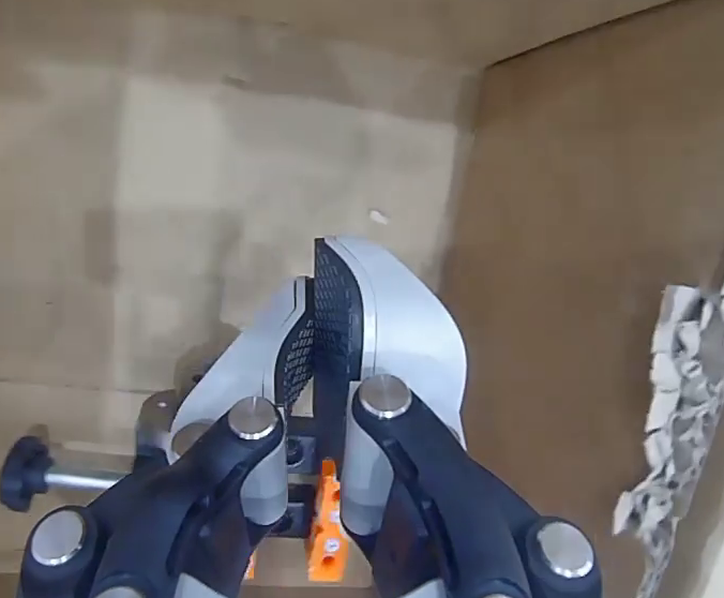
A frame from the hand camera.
From the viewpoint of this photo, the point at (634, 387) is 6 inches away.
The straight-line distance between the point at (634, 387) and the point at (538, 262) is 2 inches.
Comparing the point at (538, 262) and the point at (225, 164), the more distant object is the point at (225, 164).
Looking at the point at (220, 460) and the point at (402, 315), the one further back is the point at (402, 315).
The camera is separated from the point at (654, 9) by 5 inches.
The real-world distance between the point at (654, 9) and the point at (220, 460) is approximately 6 inches.
The point at (349, 193) has a depth from the camera of 10 inches.
A string stretched from the point at (349, 193) to the point at (402, 315) would measure 6 inches.
